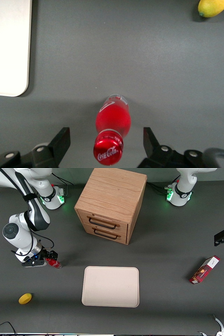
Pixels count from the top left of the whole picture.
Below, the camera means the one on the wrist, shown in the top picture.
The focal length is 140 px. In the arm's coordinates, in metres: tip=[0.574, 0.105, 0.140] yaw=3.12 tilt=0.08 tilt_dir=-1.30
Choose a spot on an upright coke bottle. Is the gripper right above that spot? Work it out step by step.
Upright coke bottle: at (112, 121)
Where the gripper would land: (105, 130)
Offset right in the picture ≈ 0.008 m
Offset up in the picture ≈ 0.005 m
Picture right, in the arm's axes = (cos(yaw), sin(yaw)) = (cos(3.12), sin(3.12)) = (-1.000, 0.022)
Picture up, in the arm's axes = (-sin(yaw), cos(yaw)) = (-0.022, -1.000)
Move = offset right × picture right + offset up × picture up = 0.008 × (-1.000, 0.022) + 0.005 × (-0.022, -1.000) = (-0.008, -0.005) m
New position = tip + move = (0.574, 0.105) + (-0.008, -0.005) = (0.566, 0.100) m
Length of the move = √((-0.008)² + (-0.005)²) = 0.009 m
Lined up (within 0.02 m)? 0.009 < 0.02, so yes
